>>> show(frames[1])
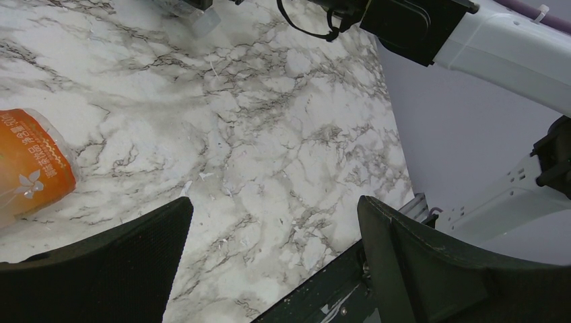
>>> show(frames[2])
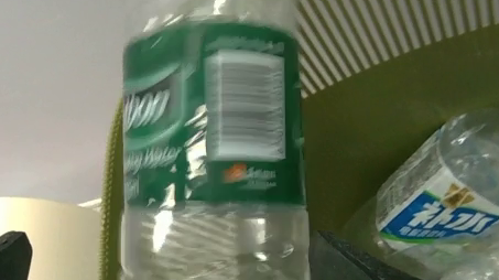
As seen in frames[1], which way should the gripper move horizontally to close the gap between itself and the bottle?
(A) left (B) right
A
